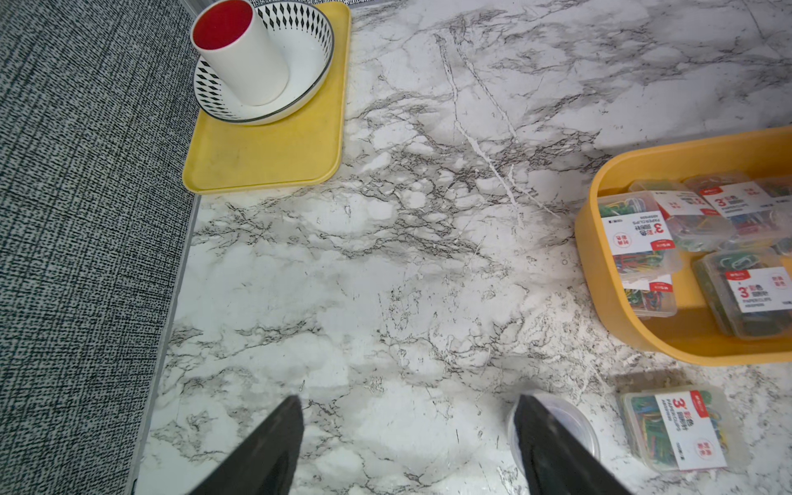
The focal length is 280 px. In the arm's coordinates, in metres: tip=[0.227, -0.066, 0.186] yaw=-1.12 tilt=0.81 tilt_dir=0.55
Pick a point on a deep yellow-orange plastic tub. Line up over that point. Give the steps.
Deep yellow-orange plastic tub: pixel (686, 335)
Where the gripper would land: (425, 375)
Error right in the picture: about 0.230 m
Error up in the picture: about 0.031 m
Picture right, in the arm's axes = (cos(yaw), sin(yaw)) = (cos(-1.12), sin(-1.12)) = (0.436, -0.900)
Picture up, in the arm's axes = (-sin(yaw), cos(yaw)) = (0.900, 0.436)
Move = error right * picture right + error up * picture up = 0.230 * (0.436, -0.900) + 0.031 * (0.900, 0.436) = (0.128, -0.193) m
Goal = tip + move = (0.227, -0.066) + (0.128, -0.193) = (0.355, -0.259) m
Distance to move = sqrt(0.128^2 + (-0.193)^2) = 0.232 m
Already lined up (within 0.02 m)? 0.232 >= 0.02, so no
